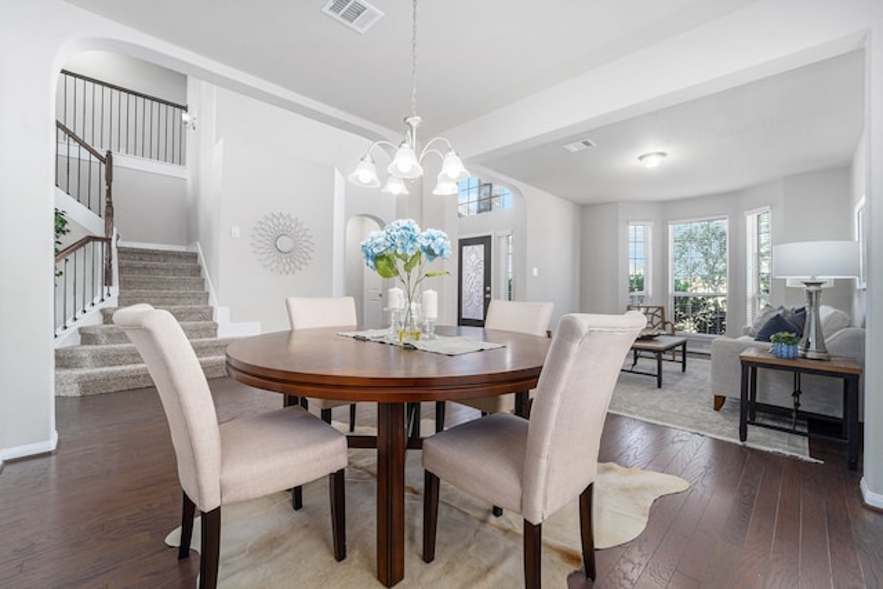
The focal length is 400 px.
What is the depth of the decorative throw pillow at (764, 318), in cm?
396.1
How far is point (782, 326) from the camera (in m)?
3.145
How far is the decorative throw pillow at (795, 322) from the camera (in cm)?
317.7
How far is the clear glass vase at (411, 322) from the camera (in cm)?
185.3
